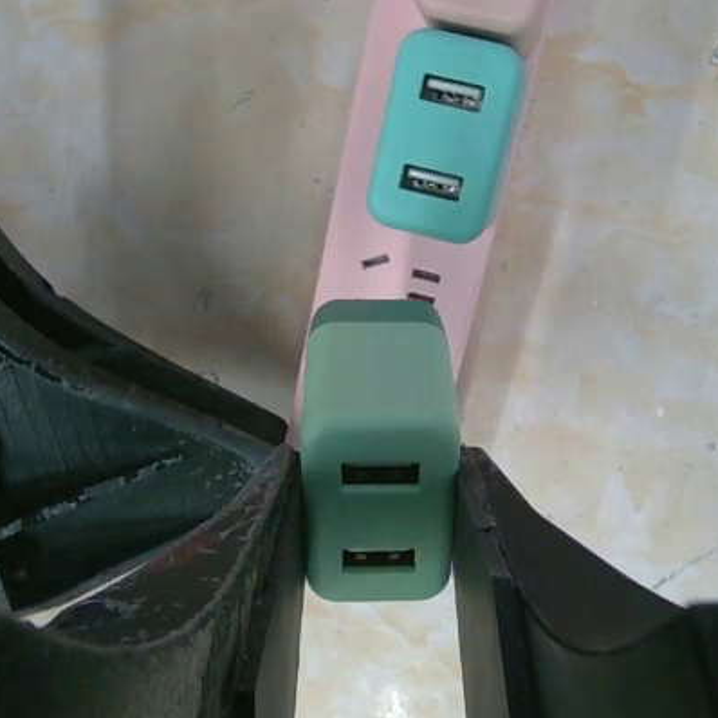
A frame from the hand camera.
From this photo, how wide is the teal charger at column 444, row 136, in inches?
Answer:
1.1 in, roughly.
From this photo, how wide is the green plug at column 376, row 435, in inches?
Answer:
1.0 in, roughly.
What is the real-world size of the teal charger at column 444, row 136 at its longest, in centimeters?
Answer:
That's around 4.1 cm.
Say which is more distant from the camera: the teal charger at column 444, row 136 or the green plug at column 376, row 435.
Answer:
The teal charger, by depth.
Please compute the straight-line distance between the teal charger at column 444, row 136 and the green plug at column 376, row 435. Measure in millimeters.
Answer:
Just about 69 mm.
